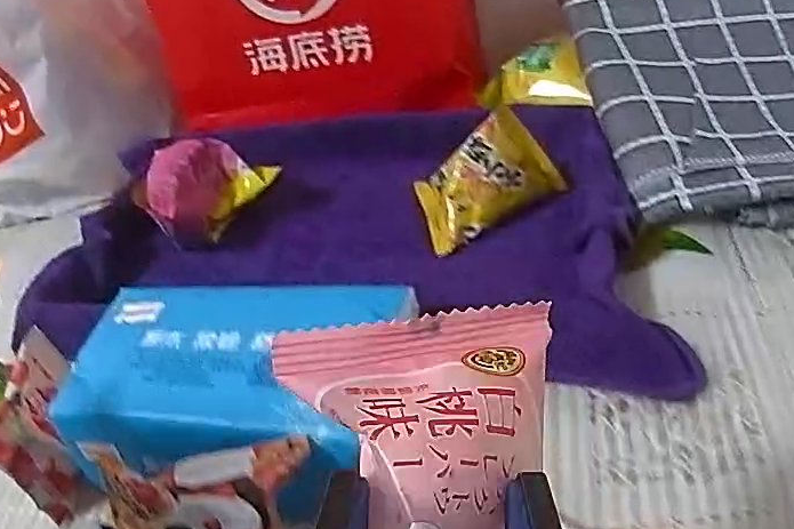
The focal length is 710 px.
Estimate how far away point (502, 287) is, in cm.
37.4
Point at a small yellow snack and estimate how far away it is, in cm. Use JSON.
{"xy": [496, 173], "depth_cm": 39.7}
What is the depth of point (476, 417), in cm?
12.4
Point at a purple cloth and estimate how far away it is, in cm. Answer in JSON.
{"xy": [338, 219], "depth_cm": 44.6}
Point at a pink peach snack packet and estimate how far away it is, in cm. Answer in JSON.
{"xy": [439, 400], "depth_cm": 12.5}
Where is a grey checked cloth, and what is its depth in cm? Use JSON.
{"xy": [756, 90], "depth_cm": 42.7}
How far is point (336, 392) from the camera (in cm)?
12.8
